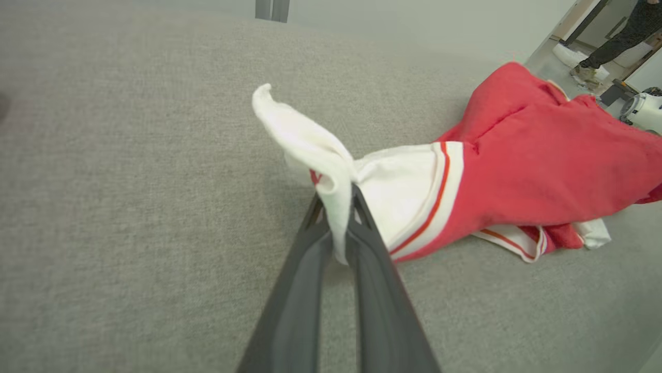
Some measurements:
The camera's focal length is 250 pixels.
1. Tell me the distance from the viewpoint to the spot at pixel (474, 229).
153 mm.
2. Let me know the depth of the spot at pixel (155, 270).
119 mm.
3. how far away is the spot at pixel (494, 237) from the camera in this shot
187 mm.
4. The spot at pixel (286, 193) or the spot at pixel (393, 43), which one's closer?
The spot at pixel (286, 193).
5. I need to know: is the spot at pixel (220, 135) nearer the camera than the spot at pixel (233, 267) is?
No.
